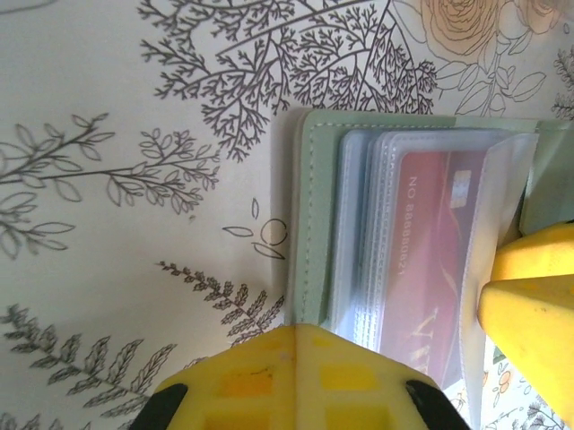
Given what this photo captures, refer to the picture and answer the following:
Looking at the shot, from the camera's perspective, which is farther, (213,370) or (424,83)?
(424,83)

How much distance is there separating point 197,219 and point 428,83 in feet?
0.25

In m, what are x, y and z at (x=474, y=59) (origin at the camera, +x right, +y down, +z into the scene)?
(0.059, -0.050, 0.110)

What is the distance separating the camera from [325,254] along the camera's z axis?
0.297ft

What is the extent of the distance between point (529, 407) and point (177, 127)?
0.792ft

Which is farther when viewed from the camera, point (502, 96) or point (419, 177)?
point (502, 96)

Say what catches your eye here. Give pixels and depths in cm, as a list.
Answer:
- open card holder (316, 224): 8.7 cm
- red card (435, 260): 10.3 cm

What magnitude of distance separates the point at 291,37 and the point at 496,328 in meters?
0.10

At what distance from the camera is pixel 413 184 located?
8.9cm

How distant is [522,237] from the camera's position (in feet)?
0.45

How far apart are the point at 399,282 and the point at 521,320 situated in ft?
0.12

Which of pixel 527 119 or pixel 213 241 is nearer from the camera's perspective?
pixel 213 241

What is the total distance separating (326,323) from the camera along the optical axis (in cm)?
9.7

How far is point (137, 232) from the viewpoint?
0.07 meters

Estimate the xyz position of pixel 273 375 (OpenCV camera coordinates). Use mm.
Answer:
(-3, 32, 68)

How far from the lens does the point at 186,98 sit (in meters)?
0.07

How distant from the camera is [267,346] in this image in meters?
0.08

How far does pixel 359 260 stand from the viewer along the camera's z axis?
0.307 ft
